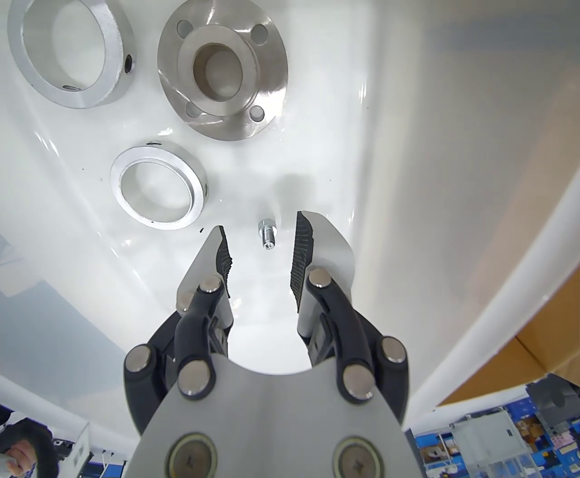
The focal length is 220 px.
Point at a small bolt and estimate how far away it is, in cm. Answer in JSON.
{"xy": [265, 234], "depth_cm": 13.9}
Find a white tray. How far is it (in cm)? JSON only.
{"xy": [499, 312], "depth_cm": 5.6}
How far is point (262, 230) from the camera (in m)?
0.14
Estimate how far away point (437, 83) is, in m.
0.09
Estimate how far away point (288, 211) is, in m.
0.14
